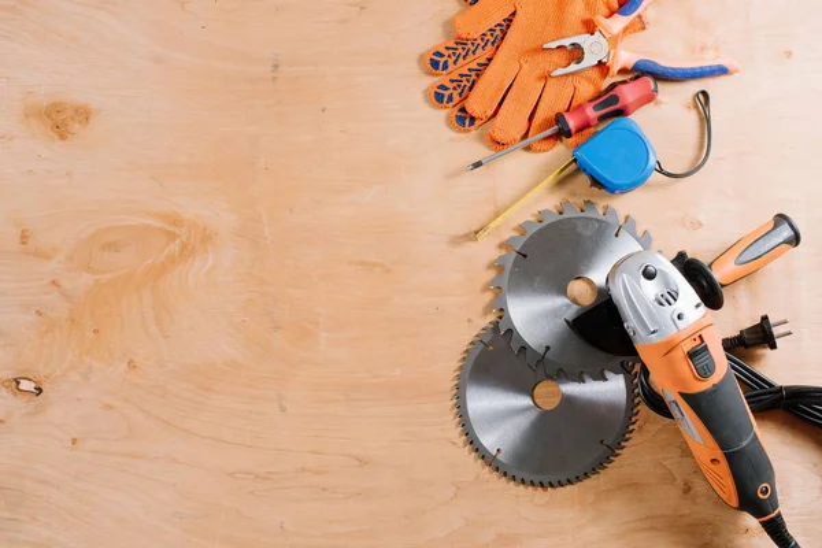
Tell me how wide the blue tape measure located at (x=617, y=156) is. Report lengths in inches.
3.0

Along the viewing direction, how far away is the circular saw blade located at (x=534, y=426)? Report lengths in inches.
36.6

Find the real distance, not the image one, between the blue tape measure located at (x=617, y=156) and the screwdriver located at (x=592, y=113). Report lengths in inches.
2.0

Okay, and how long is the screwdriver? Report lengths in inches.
8.0

